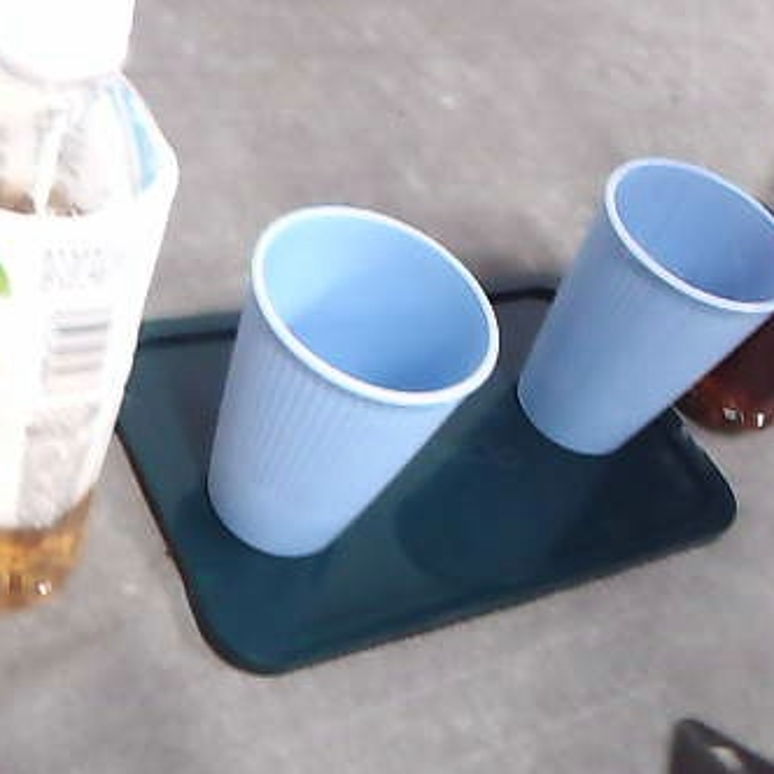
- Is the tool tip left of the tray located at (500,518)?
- yes
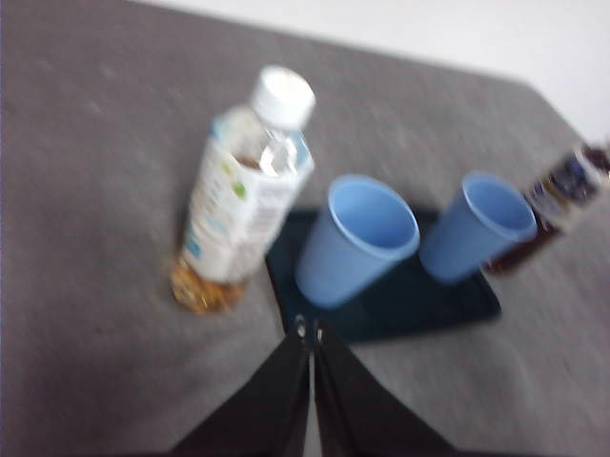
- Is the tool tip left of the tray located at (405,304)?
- yes
